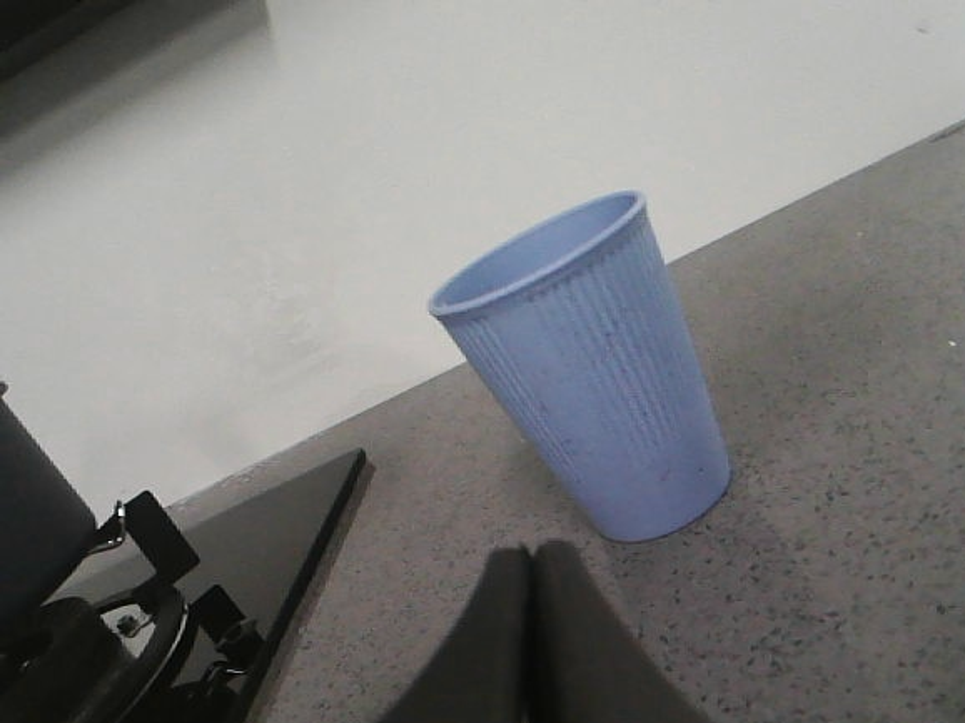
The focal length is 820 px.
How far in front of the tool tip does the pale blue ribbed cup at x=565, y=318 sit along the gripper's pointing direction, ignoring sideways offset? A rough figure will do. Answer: 0.14 meters
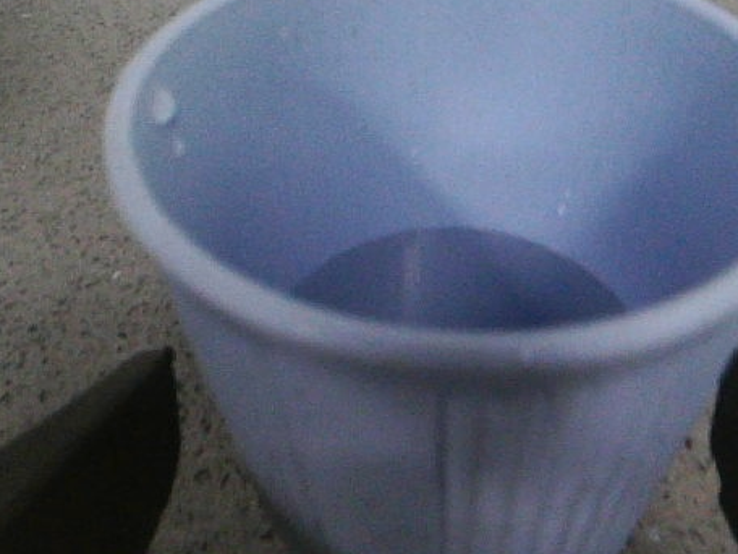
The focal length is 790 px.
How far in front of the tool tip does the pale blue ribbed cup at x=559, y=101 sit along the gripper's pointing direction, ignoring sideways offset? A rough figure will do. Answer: 0.03 meters
